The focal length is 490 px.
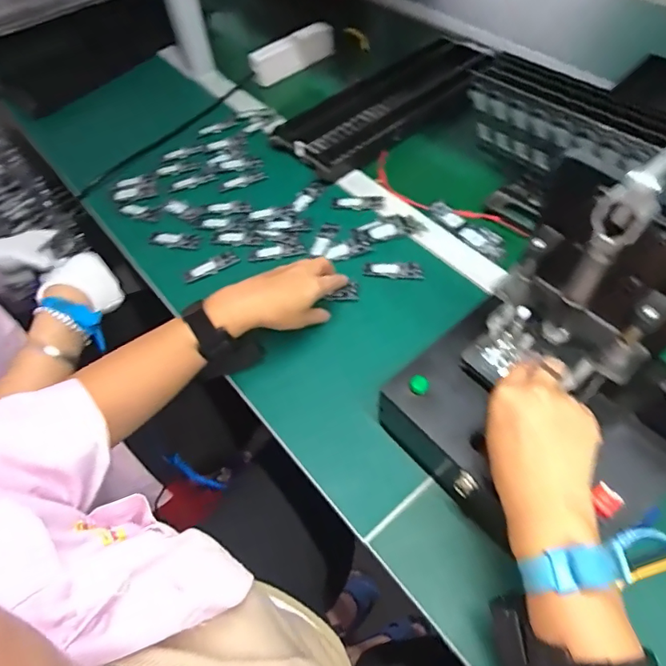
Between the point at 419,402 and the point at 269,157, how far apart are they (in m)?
0.514

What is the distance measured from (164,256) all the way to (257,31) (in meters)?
0.885

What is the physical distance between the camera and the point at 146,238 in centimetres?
68.6

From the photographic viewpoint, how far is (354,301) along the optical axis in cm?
59.8

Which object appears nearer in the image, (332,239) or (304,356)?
(304,356)

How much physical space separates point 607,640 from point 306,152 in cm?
66.5

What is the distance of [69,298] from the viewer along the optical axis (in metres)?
0.568

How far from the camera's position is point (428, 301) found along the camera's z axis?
58.6cm

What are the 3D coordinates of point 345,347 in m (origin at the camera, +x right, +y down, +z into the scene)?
(0.015, 0.017, 0.575)

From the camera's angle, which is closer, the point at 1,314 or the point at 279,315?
the point at 279,315

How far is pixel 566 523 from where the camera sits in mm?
302

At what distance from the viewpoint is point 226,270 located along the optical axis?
641 millimetres

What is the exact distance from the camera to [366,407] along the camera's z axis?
0.575 meters

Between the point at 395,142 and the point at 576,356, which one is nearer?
the point at 576,356

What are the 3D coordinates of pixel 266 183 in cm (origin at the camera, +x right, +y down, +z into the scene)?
(-9.9, -22.5, 73.4)

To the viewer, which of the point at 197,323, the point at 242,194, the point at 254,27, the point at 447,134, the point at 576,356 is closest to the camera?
the point at 576,356

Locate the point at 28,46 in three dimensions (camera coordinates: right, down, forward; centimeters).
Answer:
(-63.4, -59.7, 101.5)

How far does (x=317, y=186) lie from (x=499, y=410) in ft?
1.591

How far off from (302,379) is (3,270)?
0.469 m

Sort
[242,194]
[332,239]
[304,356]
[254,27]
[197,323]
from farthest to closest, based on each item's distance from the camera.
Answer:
[254,27]
[242,194]
[332,239]
[304,356]
[197,323]

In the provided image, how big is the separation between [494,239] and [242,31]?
3.221 feet

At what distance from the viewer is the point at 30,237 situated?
2.304 ft

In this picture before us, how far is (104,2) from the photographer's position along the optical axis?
3.284 feet
